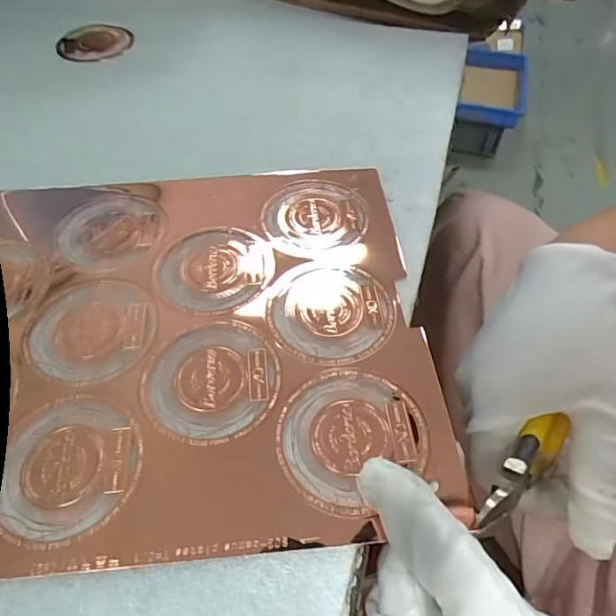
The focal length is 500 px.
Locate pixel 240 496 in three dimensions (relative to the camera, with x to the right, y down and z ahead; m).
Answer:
(-0.026, 0.071, 0.189)

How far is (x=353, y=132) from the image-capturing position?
0.327 meters

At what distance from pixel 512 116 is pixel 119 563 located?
1.526m

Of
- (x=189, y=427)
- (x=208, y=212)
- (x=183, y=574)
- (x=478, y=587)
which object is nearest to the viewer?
(x=478, y=587)

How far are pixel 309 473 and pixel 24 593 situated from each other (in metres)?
0.105

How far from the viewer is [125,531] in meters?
0.181

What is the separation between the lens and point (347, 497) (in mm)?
187

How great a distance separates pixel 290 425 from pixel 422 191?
164 millimetres

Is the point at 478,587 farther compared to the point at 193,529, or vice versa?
the point at 193,529

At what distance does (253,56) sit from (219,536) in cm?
33.5

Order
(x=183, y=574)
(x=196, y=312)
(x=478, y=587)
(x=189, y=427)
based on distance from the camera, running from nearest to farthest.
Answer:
(x=478, y=587)
(x=183, y=574)
(x=189, y=427)
(x=196, y=312)

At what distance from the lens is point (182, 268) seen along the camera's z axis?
256mm

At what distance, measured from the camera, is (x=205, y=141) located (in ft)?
1.294

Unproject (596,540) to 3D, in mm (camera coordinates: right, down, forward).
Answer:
(107, 86, 185)

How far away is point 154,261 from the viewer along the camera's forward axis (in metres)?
0.262

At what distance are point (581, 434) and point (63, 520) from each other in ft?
0.655

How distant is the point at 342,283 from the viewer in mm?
248

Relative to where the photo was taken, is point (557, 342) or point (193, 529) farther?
point (557, 342)

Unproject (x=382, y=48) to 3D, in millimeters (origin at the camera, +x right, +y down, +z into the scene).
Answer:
(55, -191, 366)

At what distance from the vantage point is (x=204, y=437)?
0.203 meters

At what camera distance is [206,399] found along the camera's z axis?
0.212 m

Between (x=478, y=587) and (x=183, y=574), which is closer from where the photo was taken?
(x=478, y=587)

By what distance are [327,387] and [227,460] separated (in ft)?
0.169
